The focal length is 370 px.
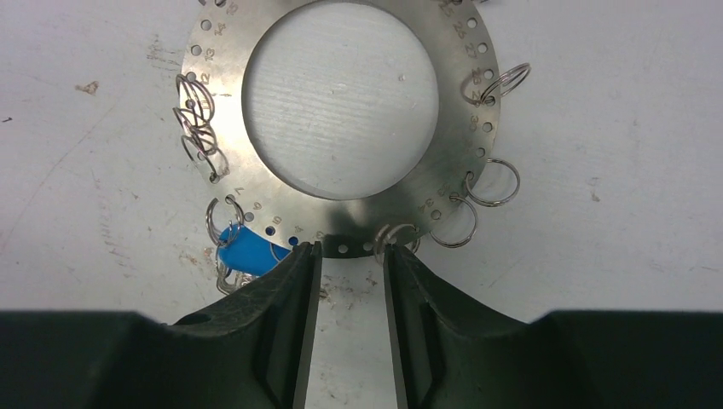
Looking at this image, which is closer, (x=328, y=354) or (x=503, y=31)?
(x=503, y=31)

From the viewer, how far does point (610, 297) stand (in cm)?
17.6

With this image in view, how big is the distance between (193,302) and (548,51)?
203mm

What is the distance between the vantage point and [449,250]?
6.89 inches

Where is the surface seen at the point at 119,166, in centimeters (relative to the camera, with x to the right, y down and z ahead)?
(-11.3, -1.8, 17.4)

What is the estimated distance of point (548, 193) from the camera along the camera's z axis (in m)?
0.170

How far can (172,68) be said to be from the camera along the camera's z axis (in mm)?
167

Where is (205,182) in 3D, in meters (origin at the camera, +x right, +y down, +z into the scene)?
(-0.072, -0.010, 0.173)

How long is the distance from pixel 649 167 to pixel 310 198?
0.155 meters

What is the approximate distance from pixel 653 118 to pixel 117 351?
0.208 m

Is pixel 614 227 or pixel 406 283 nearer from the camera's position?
pixel 406 283

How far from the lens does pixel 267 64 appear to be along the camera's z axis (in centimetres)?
16.5

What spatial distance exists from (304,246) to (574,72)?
139mm

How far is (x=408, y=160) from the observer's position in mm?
170

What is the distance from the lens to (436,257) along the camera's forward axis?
17.6cm

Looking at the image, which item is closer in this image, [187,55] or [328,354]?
[187,55]

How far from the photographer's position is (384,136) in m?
0.168

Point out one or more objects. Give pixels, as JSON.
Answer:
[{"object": "keyring", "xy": [413, 227]}]
